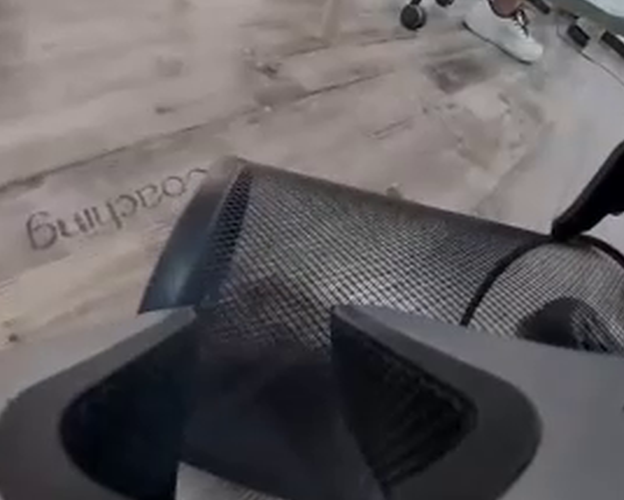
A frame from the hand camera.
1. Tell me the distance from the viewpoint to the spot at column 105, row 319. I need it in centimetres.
28.3
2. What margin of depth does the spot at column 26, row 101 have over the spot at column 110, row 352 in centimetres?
24.8
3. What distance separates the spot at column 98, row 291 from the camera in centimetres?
28.9
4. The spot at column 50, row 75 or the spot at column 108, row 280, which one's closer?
spot at column 108, row 280
